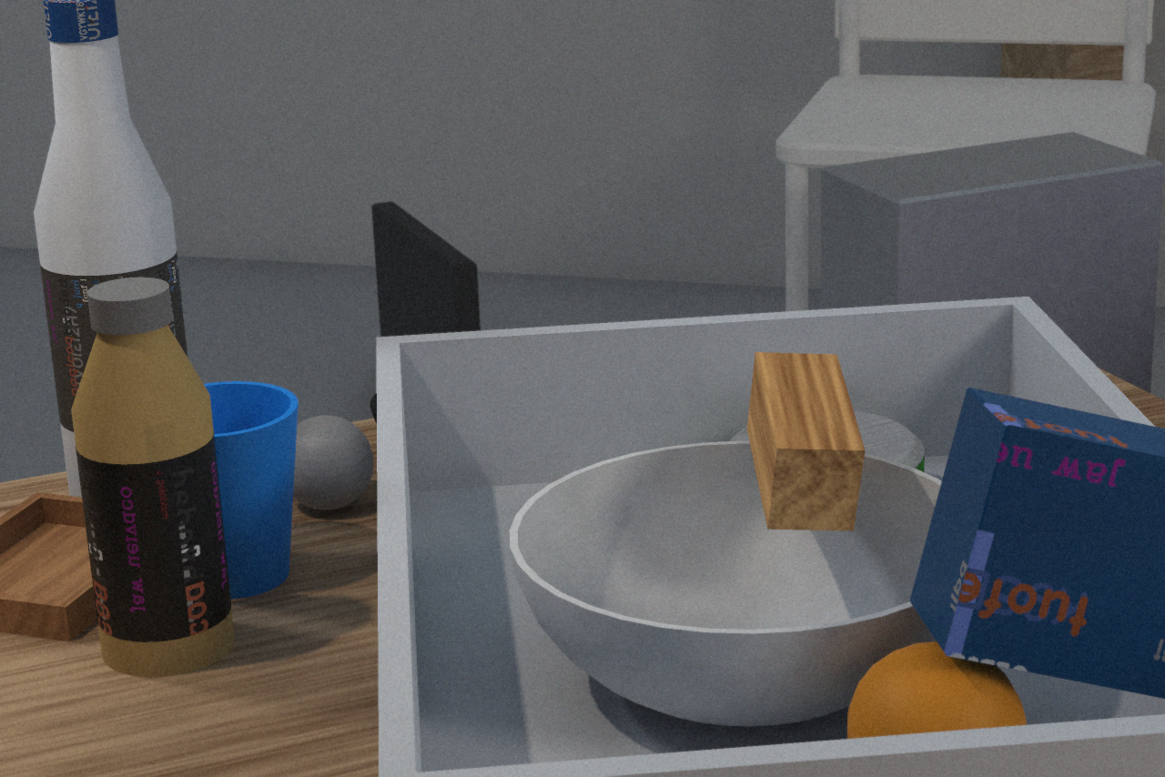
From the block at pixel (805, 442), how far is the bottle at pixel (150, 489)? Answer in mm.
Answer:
243
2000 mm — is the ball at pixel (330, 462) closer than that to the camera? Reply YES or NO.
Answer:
YES.
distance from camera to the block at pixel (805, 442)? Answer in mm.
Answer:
784
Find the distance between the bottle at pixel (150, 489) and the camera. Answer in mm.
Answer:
794
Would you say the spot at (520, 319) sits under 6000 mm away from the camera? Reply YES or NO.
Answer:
YES.
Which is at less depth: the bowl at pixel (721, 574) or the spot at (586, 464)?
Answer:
bowl at pixel (721, 574)
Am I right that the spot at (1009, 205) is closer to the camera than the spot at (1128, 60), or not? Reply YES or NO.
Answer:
YES.
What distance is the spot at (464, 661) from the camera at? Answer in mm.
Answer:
817
